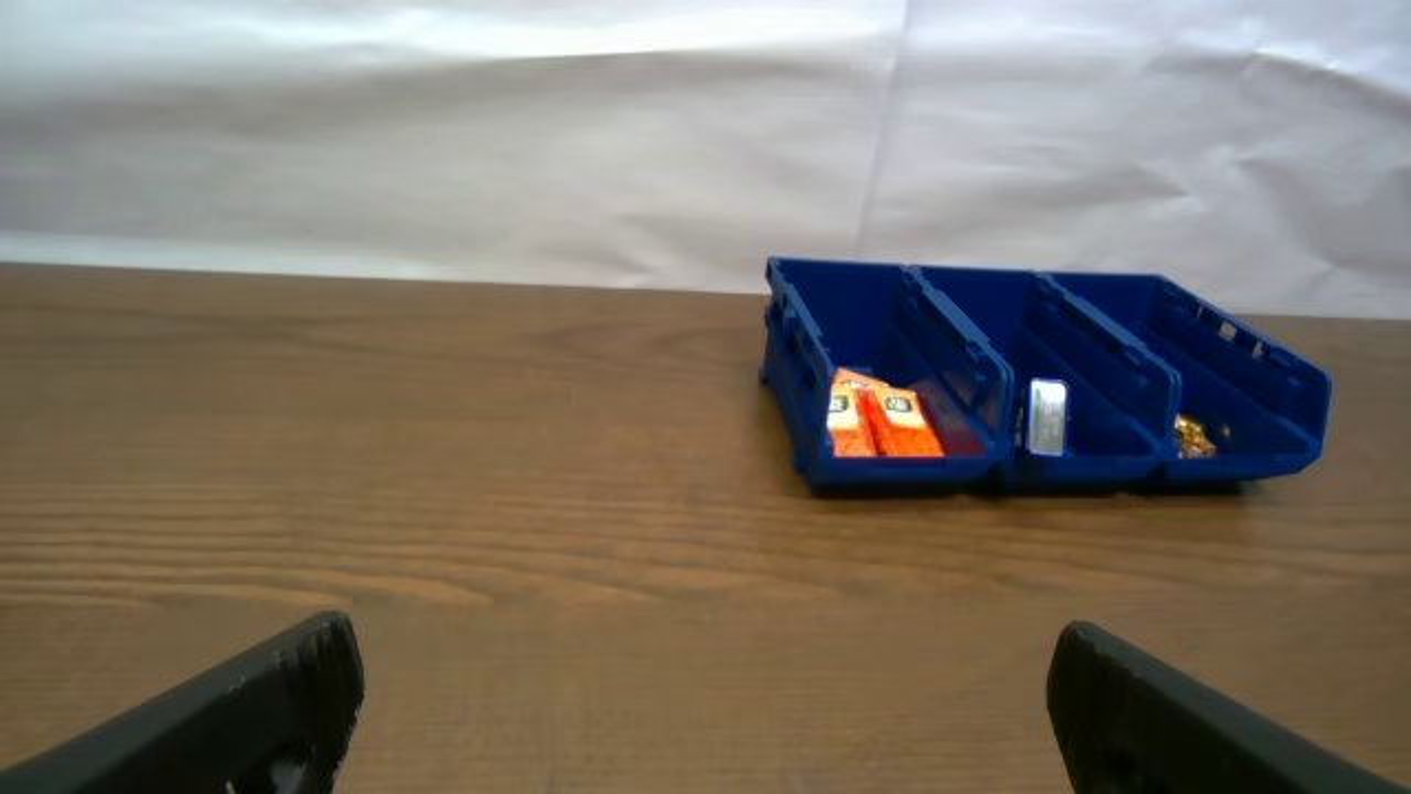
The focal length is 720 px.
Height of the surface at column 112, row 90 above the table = 13.2 centimeters
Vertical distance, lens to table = 24.5 centimeters
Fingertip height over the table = 16.4 centimeters
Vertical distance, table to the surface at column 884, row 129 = 14.4 centimeters
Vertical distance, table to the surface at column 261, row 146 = 10.1 centimeters
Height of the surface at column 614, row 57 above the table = 17.9 centimeters
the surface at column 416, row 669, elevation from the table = 0.0 centimeters
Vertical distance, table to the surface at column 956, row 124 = 15.2 centimeters
